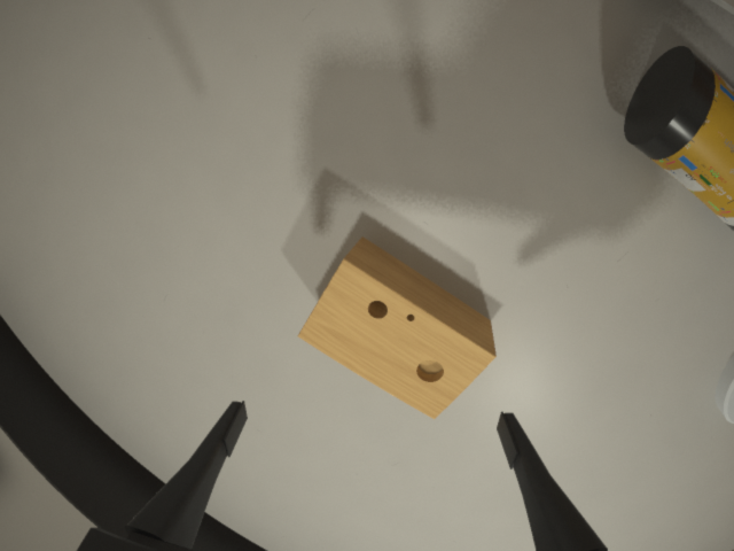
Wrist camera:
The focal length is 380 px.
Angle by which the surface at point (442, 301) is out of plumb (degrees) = 0
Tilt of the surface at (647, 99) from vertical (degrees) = 0
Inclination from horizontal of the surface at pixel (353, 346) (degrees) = 0
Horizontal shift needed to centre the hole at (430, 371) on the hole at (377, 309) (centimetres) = 5.0
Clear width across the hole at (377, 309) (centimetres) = 1.1
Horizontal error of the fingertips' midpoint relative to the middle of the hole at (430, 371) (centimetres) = 3.3
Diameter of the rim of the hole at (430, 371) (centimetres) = 1.6
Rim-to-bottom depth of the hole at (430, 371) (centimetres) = 0.8
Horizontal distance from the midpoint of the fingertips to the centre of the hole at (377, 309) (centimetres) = 1.7
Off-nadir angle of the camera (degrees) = 25
